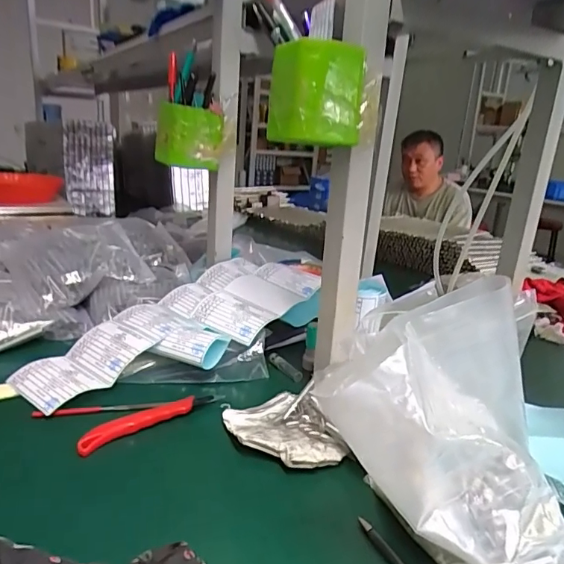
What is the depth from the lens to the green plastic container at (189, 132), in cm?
67.9
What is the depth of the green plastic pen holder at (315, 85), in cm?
44.0
